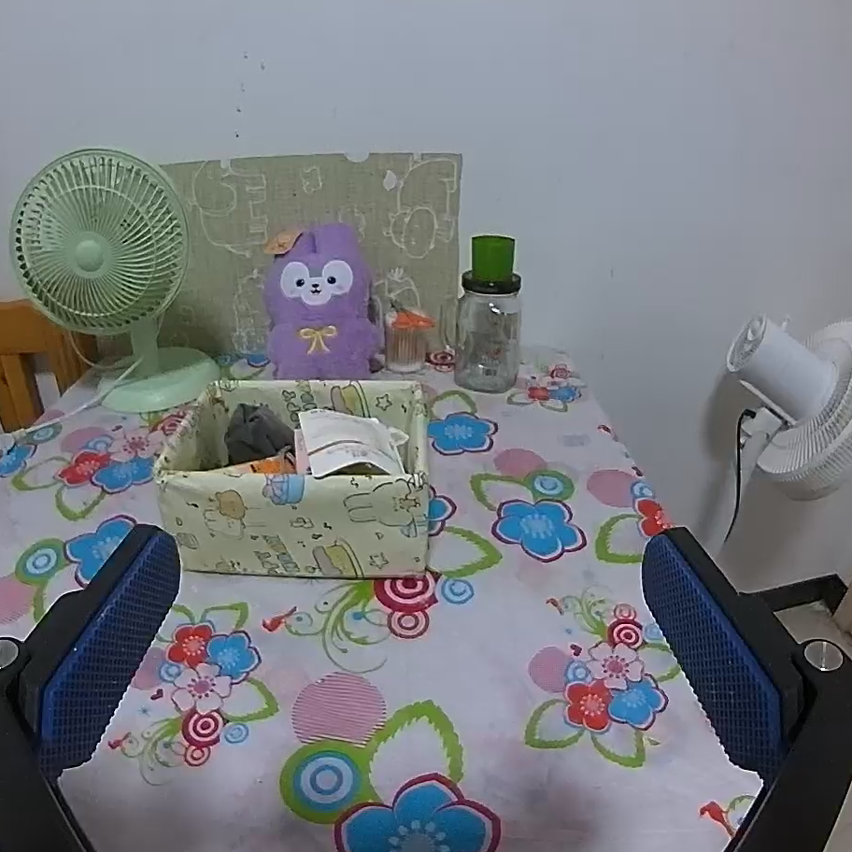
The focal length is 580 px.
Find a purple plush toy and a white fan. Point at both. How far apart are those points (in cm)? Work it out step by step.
Purple plush toy: at (318, 288), depth ≈ 70.3 cm
White fan: at (831, 389), depth ≈ 65.9 cm
Gap in the image plane ≈ 72.5 cm
Depth gap = 70.3 − 65.9 = 4.4 cm
Total distance = √(gap in the image plane² + depth gap²) = √(72.5² + 4.4²) = 72.6 cm
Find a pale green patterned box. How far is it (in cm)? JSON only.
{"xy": [229, 519], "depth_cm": 38.3}
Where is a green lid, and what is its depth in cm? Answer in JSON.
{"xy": [489, 249], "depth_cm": 65.9}
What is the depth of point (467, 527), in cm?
47.8
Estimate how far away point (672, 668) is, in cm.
32.5
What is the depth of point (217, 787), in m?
0.251
